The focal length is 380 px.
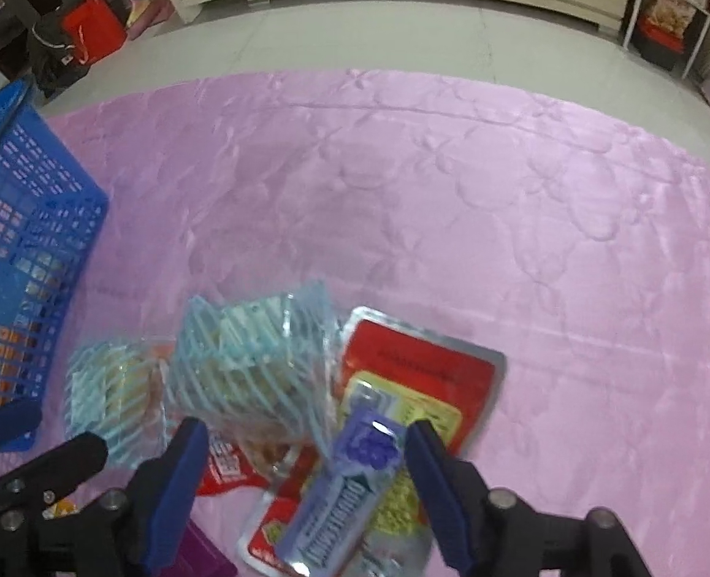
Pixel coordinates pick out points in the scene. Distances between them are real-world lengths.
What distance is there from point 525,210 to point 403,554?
19.3 centimetres

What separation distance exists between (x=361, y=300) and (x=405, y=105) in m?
0.147

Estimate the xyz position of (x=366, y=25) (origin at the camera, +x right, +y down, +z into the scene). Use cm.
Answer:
(6.5, -82.4, 96.6)

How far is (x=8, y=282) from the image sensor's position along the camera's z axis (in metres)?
0.155

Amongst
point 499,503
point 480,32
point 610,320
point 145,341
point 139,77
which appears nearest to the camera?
point 499,503

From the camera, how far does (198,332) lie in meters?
0.159

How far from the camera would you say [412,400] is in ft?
0.512

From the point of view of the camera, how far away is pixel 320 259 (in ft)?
0.676

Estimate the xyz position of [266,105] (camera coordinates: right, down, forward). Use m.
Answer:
(-0.063, -0.142, 0.260)

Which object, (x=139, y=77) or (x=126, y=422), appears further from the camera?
(x=139, y=77)

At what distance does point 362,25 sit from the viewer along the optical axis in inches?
38.13

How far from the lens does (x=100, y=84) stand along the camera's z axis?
113.2 centimetres

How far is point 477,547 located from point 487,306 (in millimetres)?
139

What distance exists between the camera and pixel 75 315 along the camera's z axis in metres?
0.216

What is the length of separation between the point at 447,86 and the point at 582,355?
202mm

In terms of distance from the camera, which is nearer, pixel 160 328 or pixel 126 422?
pixel 126 422

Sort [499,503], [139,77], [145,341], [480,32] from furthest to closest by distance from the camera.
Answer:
[139,77]
[480,32]
[145,341]
[499,503]

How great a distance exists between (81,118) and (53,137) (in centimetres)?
20.8

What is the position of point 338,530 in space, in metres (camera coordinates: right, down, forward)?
(-0.004, 0.099, 0.132)

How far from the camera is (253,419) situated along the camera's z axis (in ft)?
0.472

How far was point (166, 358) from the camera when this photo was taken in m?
0.184

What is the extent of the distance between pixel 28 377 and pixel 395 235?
0.257 metres

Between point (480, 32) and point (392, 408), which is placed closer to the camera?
point (392, 408)
